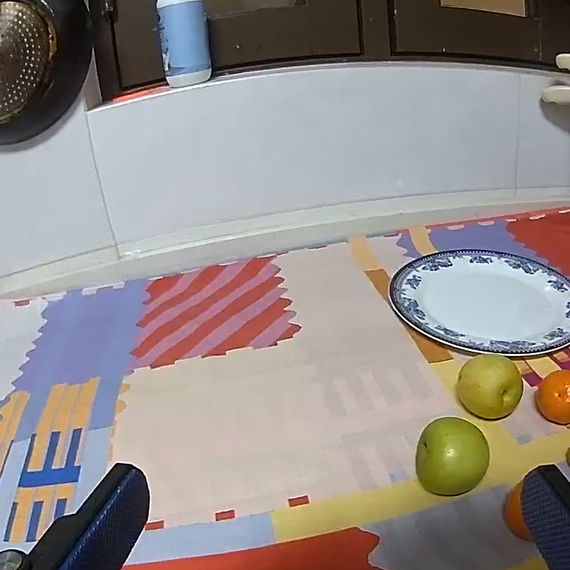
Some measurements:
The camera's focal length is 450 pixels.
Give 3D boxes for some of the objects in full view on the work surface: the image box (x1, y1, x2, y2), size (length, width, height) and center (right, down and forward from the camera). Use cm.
green apple: [415, 417, 489, 495]; [4.5, 3.4, 4.4]; [10.3, 11.1, 24.9] cm

